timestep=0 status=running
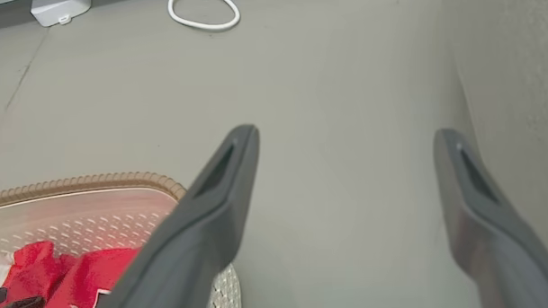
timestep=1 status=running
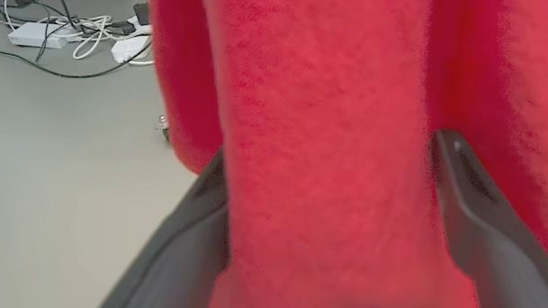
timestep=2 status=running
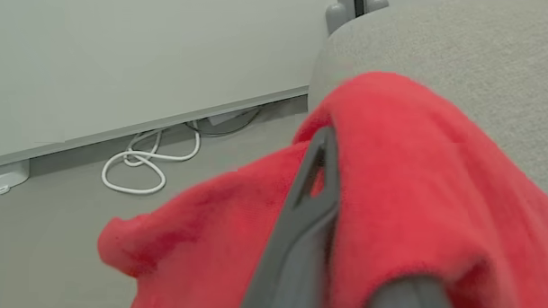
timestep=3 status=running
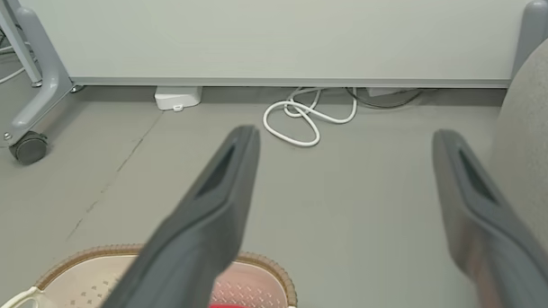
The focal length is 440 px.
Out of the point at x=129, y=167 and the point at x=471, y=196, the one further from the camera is the point at x=129, y=167.
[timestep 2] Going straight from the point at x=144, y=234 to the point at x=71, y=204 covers 81.8 centimetres.
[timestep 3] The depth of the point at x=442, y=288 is 58.4 centimetres.
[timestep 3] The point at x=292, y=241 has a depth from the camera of 69.0 centimetres.
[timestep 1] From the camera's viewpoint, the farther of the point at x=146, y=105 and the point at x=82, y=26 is the point at x=82, y=26.
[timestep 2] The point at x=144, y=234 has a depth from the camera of 13.8 centimetres.
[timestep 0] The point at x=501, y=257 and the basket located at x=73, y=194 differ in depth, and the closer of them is the point at x=501, y=257.
